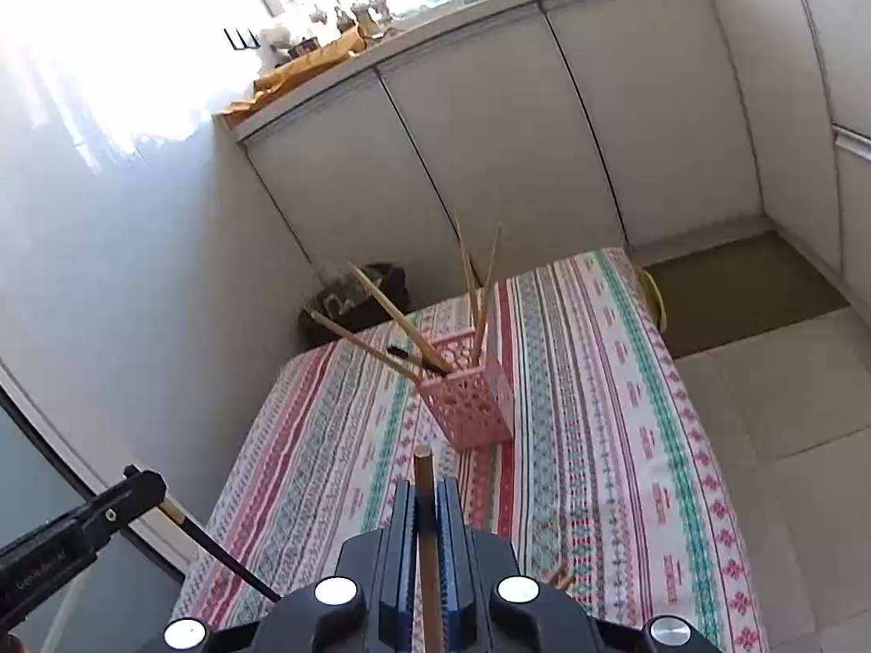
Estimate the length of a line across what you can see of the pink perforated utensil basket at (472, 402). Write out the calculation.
Real span ~ 12.5 cm
Opposite edges: (435, 340), (497, 441)
Span in pixels = sqrt((497 - 435)**2 + (441 - 340)**2) = 119 px
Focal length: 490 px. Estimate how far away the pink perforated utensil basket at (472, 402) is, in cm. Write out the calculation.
Distance = focal length * real span / span in pixels = 490 * 12.5 / 119 = 51.5 cm
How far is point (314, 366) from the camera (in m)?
0.815
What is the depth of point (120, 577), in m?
0.459
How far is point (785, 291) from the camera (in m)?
0.867
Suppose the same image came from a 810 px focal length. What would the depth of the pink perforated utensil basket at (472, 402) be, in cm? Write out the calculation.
Distance = focal length * real span / span in pixels = 810 * 12.5 / 119 = 85.1 cm
